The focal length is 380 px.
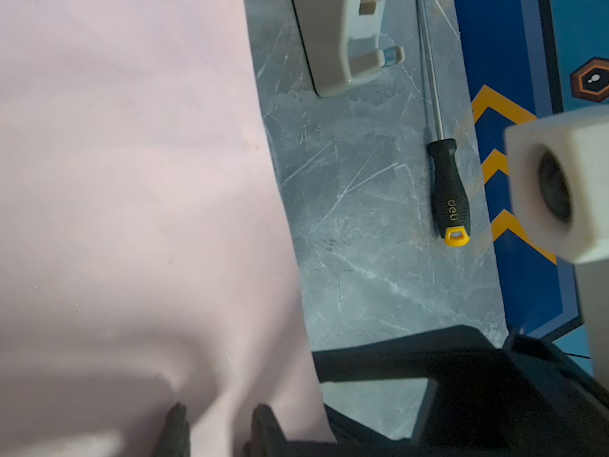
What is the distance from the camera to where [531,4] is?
514mm

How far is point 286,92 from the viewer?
24.6cm

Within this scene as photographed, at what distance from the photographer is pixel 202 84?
0.296 feet

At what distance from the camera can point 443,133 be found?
436 millimetres

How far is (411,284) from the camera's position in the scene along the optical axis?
15.04 inches

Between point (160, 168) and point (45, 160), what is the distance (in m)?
0.025

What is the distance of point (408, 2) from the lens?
1.284 feet

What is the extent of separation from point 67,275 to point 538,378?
135 millimetres

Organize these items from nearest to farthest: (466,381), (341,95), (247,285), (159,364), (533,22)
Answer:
(159,364) < (247,285) < (466,381) < (341,95) < (533,22)

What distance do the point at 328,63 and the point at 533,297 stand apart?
1.744 ft

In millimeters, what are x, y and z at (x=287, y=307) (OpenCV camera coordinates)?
(-6, 23, 122)

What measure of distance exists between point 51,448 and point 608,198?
0.410ft

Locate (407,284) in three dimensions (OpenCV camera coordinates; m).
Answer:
(0.087, 0.046, 0.374)

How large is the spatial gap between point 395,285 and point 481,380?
8.27 inches

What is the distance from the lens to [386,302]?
34.3 cm

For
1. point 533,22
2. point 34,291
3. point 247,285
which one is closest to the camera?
point 34,291

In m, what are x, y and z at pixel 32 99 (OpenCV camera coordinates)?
(-0.046, -0.020, 0.056)

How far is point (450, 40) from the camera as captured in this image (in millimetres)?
474

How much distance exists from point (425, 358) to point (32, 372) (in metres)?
0.124

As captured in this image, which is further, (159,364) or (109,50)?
(159,364)

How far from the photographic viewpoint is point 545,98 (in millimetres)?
543

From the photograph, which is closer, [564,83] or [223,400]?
[223,400]

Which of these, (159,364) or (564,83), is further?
(564,83)
